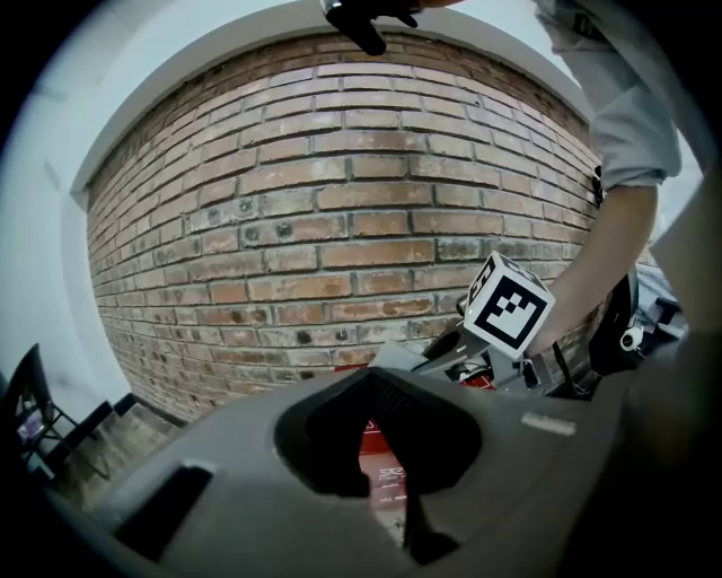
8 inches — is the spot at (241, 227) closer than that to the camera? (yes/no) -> no
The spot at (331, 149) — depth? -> 11.3 inches
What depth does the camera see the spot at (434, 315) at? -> 14.6 inches
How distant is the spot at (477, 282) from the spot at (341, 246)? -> 9.8 inches
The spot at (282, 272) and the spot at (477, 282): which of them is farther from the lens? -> the spot at (282, 272)
